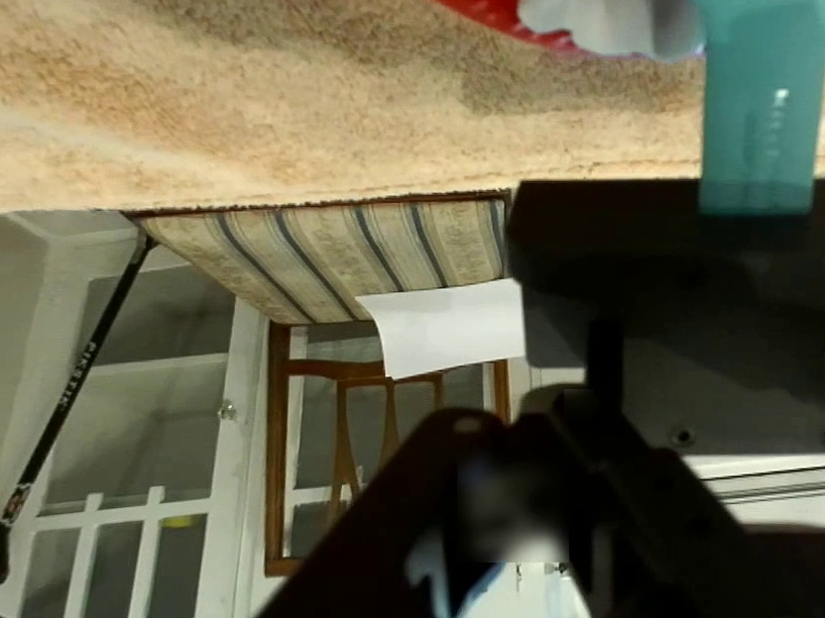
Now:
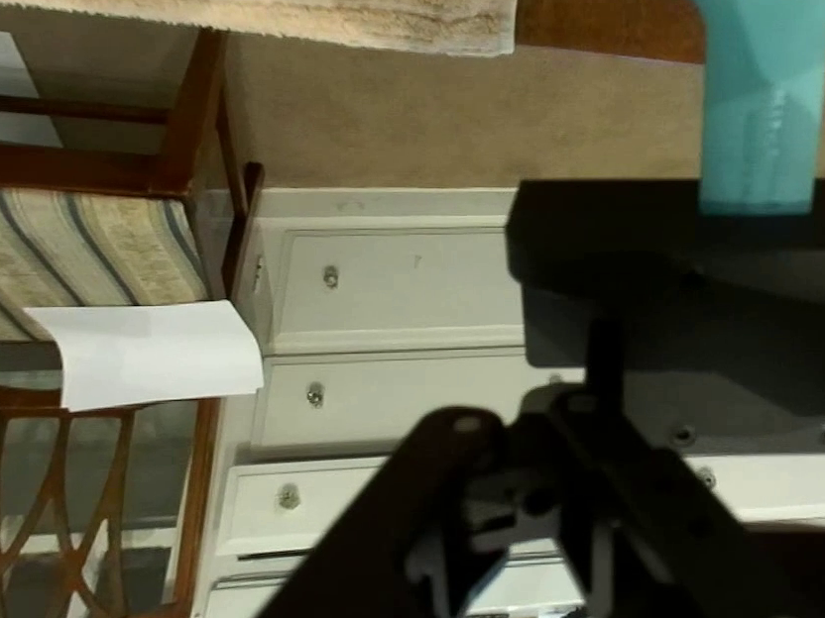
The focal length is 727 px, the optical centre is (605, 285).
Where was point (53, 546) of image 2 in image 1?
hidden
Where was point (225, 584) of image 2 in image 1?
hidden
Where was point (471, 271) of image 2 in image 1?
hidden
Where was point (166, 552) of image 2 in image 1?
hidden
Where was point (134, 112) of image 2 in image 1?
hidden
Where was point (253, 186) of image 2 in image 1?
hidden
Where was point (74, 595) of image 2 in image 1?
hidden
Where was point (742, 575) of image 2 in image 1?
on the gripper
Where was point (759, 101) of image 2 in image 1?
moved
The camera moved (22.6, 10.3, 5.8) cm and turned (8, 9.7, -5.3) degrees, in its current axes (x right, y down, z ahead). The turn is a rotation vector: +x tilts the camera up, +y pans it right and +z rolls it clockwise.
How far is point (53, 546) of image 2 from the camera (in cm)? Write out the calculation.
Match in image 1: hidden, so can't triangulate
Depth ≈ 113.4 cm
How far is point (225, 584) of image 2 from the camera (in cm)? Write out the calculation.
Match in image 1: hidden, so can't triangulate
Depth ≈ 112.8 cm
